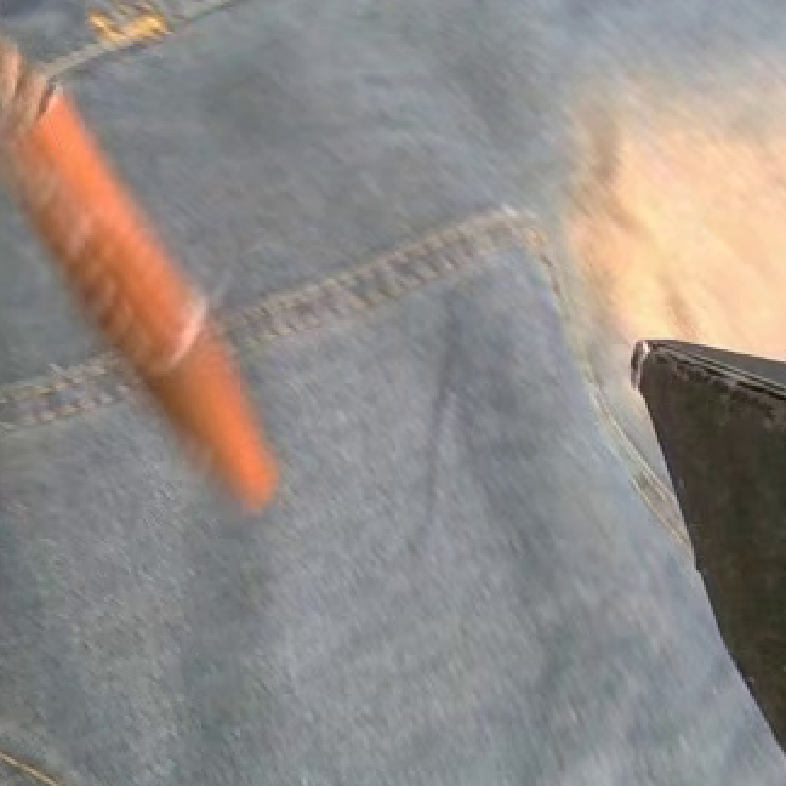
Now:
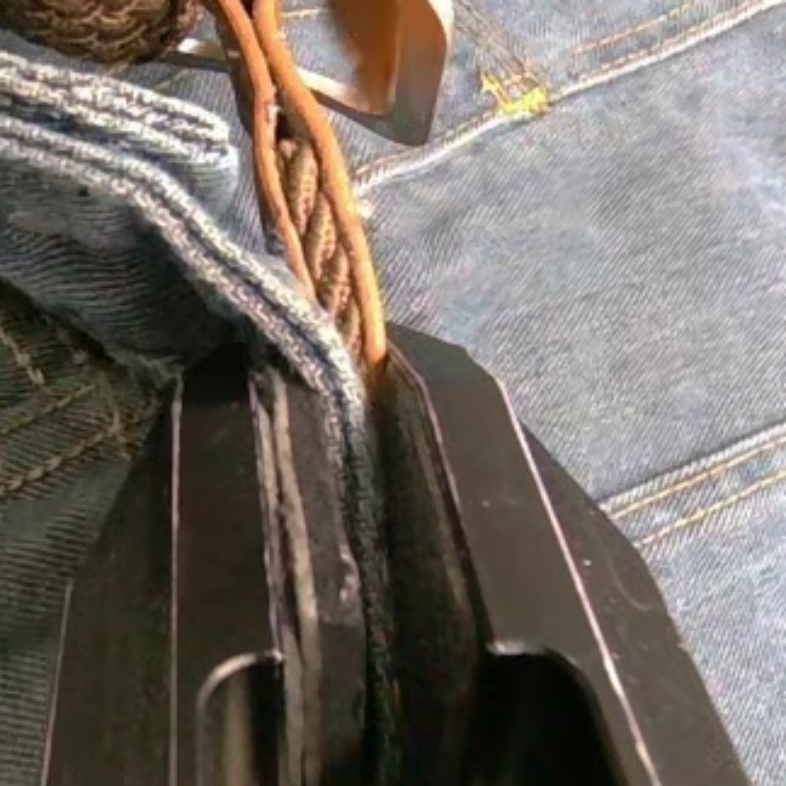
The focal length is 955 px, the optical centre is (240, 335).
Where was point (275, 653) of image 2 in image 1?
on the gripper
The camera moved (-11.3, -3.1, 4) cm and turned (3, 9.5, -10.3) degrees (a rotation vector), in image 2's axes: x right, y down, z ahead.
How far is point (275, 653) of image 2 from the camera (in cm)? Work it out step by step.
Same point in image 1: it moves with the camera, so can't triangulate
Depth by eye ~ 5.6 cm
